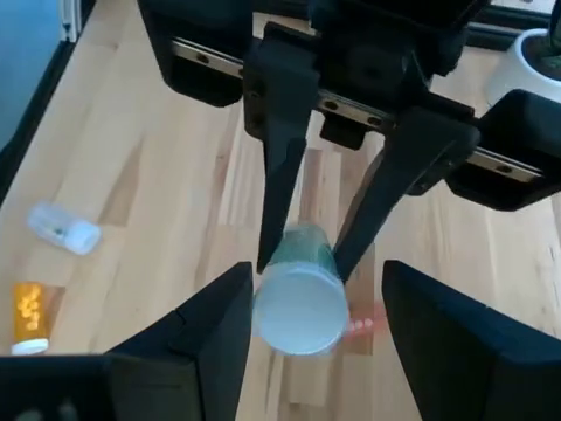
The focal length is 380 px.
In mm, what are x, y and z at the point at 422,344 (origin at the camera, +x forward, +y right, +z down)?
(81, 31, 29)

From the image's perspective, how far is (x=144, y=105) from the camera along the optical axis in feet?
1.530

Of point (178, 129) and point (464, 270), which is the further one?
point (178, 129)

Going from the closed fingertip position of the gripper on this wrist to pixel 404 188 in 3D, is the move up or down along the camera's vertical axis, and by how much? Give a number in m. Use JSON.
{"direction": "up", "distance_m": 0.028}

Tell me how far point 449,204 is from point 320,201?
0.155 meters

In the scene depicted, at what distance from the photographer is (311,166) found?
0.451m

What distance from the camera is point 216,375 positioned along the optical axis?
69 millimetres

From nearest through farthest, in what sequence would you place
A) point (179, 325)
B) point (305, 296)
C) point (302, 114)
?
point (179, 325), point (305, 296), point (302, 114)

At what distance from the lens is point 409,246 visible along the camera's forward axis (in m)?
0.420

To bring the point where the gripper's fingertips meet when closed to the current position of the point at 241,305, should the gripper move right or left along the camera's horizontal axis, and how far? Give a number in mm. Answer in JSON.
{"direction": "left", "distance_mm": 22}

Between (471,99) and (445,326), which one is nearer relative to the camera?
(445,326)

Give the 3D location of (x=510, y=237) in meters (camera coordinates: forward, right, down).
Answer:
(0.434, 0.268, 0.032)

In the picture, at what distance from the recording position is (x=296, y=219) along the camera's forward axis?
422 mm

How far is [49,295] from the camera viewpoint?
36.7 centimetres

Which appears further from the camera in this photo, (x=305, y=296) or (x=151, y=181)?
(x=151, y=181)

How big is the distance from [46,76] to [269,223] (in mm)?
464

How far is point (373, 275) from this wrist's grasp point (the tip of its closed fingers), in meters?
0.310

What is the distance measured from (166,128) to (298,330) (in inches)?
15.73

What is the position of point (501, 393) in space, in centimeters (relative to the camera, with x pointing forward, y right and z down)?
(5.6, 3.3, 2.8)

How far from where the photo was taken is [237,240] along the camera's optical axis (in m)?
0.405

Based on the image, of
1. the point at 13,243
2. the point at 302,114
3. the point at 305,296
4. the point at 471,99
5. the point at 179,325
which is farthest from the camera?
the point at 471,99

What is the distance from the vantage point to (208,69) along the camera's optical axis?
17.6 centimetres

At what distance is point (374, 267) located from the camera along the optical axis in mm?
406

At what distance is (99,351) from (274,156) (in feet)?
0.991

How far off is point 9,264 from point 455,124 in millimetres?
416

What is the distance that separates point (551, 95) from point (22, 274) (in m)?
0.624

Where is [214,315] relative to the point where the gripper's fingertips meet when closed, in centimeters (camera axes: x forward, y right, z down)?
(-3.6, -2.5, 0.1)
